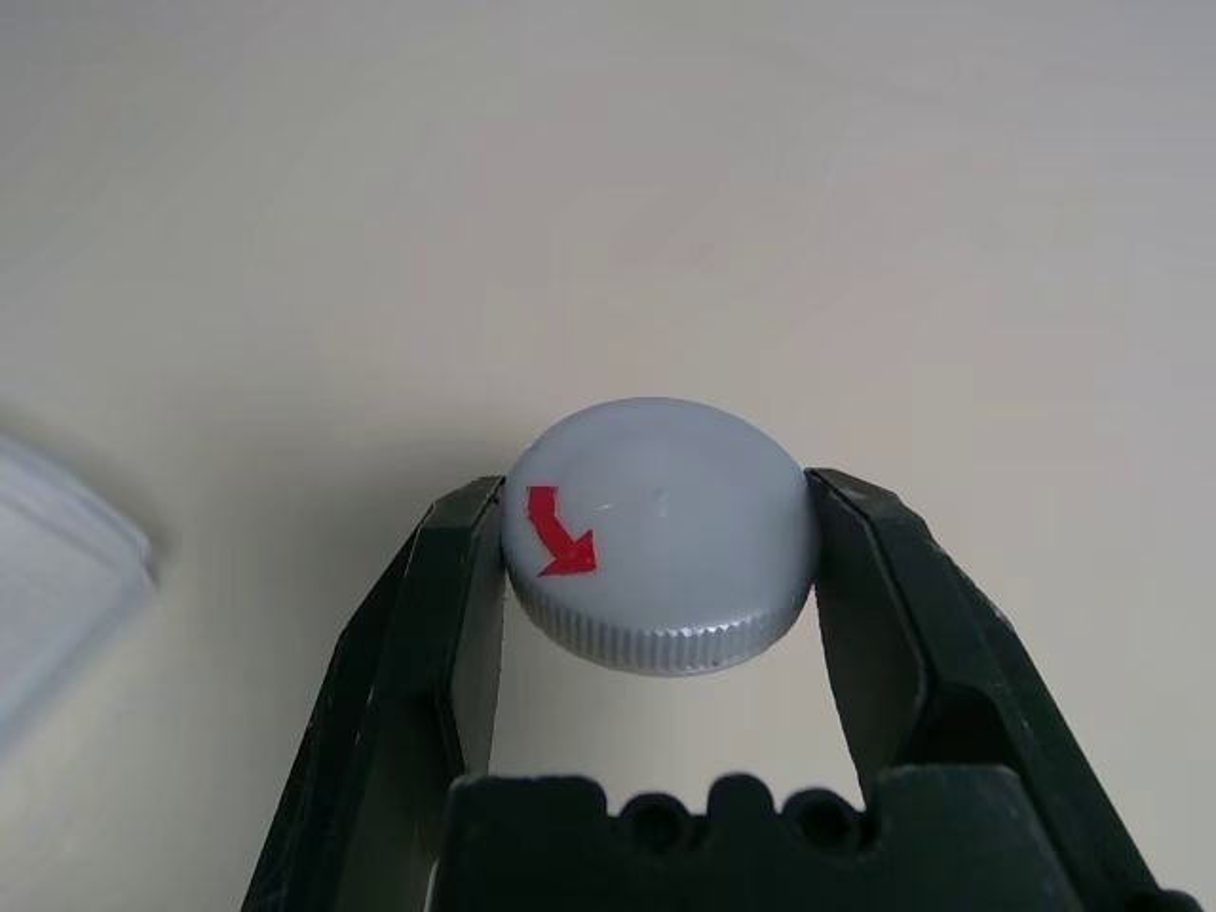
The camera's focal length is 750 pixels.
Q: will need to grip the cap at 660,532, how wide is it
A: About 4.8 centimetres.
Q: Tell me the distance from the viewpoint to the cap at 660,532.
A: About 11.1 centimetres.
